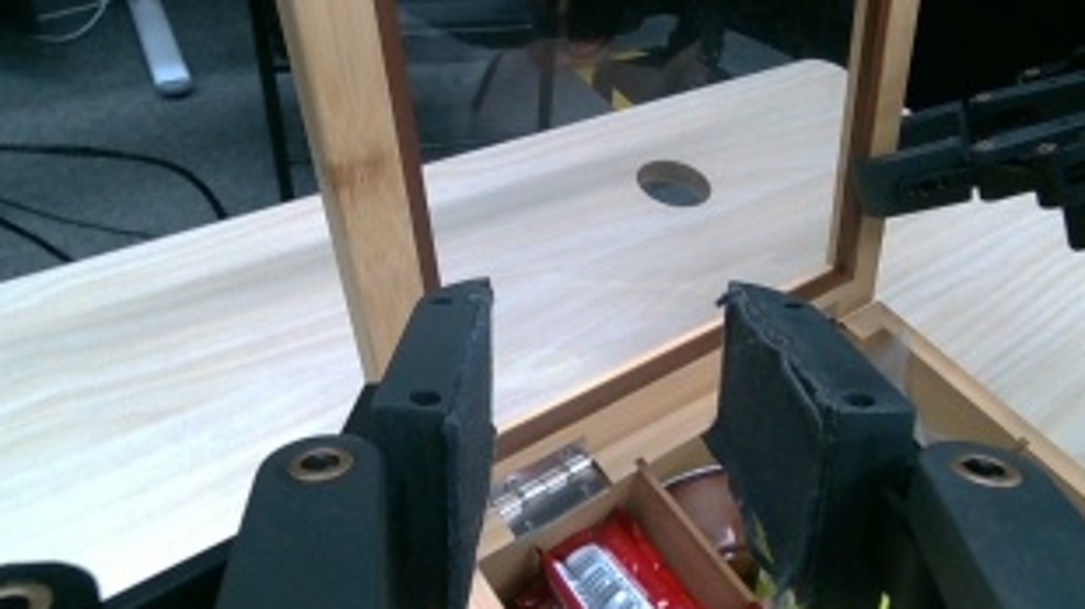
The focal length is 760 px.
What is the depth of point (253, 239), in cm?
41.8
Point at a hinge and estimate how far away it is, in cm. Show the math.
Position in the image: (565, 477)
Opposite edges: (501, 513), (595, 466)
Apparent size = √((595 − 501)² + (513 − 466)²) = 105 px
Real size ≈ 3.6 cm
Distance = focal length × real size / apparent size = 760 × 3.6 / 105 = 26.1 cm
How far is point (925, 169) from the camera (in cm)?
27.3
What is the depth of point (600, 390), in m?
0.262
